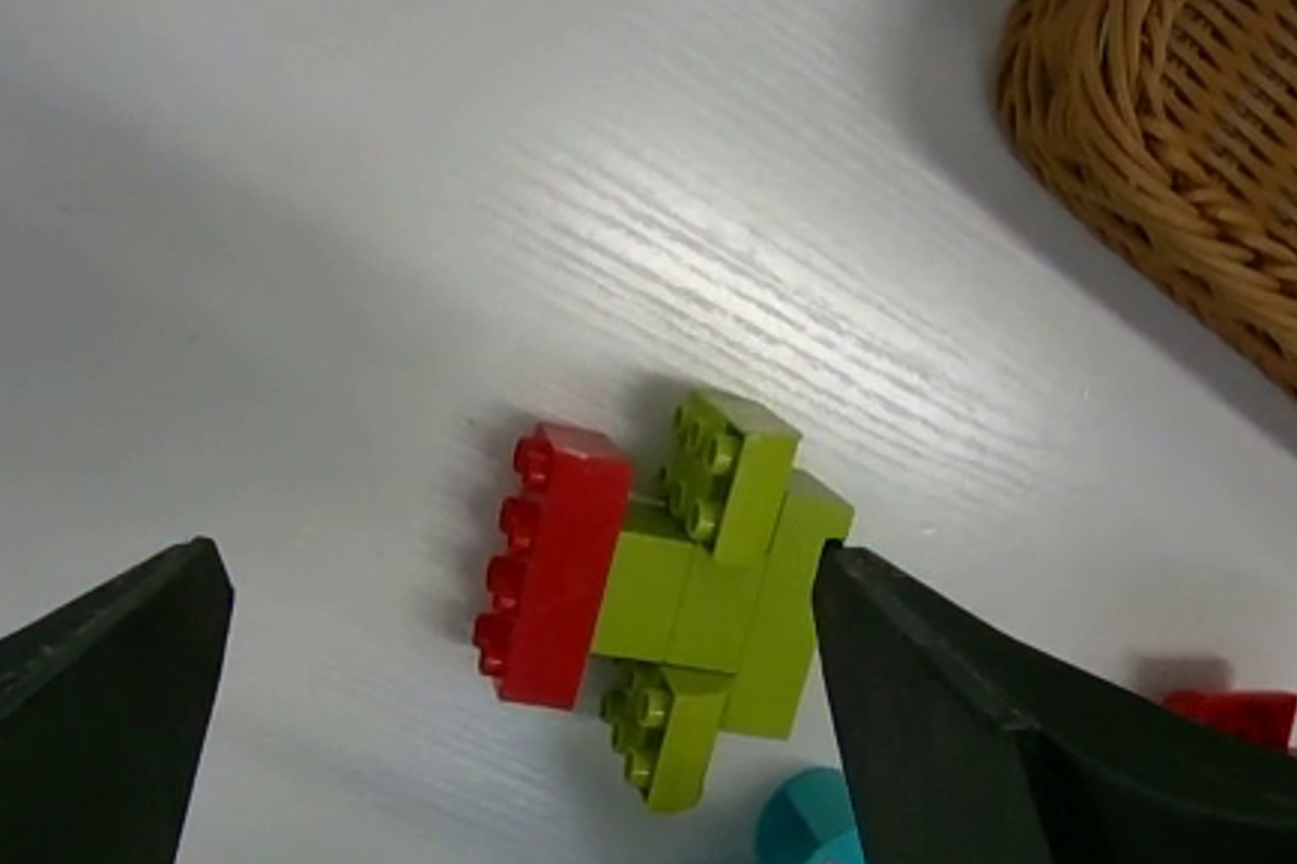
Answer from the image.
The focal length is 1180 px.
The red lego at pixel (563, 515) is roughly 2.7 cm across.
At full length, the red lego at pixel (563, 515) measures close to 6.7 cm.
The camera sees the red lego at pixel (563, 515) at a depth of 27.4 cm.
